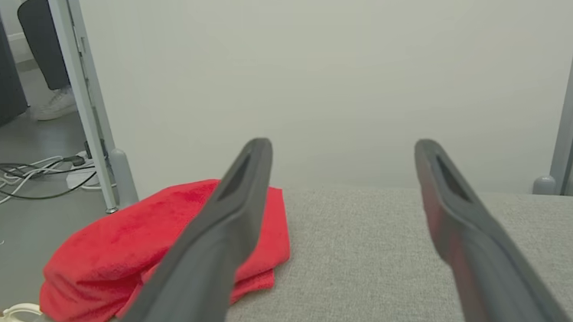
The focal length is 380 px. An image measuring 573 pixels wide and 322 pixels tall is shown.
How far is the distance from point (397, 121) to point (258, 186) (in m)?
0.665

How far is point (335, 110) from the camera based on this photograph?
0.746 m

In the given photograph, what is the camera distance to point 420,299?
30.3 centimetres

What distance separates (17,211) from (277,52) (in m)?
0.995

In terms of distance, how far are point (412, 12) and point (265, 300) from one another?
1.718 feet

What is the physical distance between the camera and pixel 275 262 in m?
0.350

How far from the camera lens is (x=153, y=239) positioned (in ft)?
1.138

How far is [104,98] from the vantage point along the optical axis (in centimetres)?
92.0

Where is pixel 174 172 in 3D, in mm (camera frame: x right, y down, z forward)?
(-256, 26, 952)

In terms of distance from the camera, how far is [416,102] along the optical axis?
0.681 m

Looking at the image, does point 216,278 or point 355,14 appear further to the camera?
point 355,14

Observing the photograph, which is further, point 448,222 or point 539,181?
point 539,181

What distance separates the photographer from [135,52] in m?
0.836

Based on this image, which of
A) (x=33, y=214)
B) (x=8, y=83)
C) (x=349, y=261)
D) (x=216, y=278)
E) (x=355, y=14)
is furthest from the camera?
(x=8, y=83)

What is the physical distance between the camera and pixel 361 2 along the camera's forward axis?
0.634 m

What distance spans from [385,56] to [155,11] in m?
0.467

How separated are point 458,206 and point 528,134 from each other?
70.3 cm

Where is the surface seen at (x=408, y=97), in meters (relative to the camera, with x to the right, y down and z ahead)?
(0.231, -0.119, 0.682)

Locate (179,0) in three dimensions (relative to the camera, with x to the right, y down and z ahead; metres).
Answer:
(-0.206, -0.312, 0.748)

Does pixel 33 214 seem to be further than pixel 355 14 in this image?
Yes

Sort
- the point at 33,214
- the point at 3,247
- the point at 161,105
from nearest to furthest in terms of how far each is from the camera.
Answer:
the point at 161,105 < the point at 3,247 < the point at 33,214

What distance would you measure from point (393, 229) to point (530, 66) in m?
0.437

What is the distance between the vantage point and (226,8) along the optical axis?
724 mm
